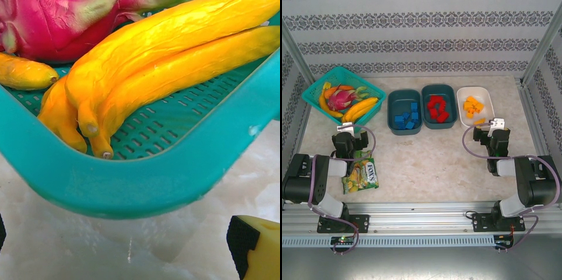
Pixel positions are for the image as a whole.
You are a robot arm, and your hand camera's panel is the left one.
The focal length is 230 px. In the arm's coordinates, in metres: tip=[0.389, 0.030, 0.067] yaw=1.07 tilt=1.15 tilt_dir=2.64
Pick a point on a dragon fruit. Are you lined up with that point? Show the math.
Dragon fruit: at (47, 23)
Spot straight below the gripper: (115, 225)
Error right in the picture ≈ -0.055 m
Error up in the picture ≈ 0.156 m
Picture right, in the arm's axes = (cos(yaw), sin(yaw)) = (cos(1.07), sin(1.07)) = (0.480, 0.877)
Picture up, in the arm's axes = (-sin(yaw), cos(yaw)) = (-0.877, 0.480)
Move = error right × picture right + error up × picture up = -0.055 × (0.480, 0.877) + 0.156 × (-0.877, 0.480) = (-0.163, 0.027) m
Target = tip + move = (0.389, 0.030) + (-0.163, 0.027) = (0.226, 0.057) m
Distance to move = √((-0.163)² + 0.027²) = 0.165 m
Lined up (within 0.02 m)? 0.165 ≥ 0.02, so no
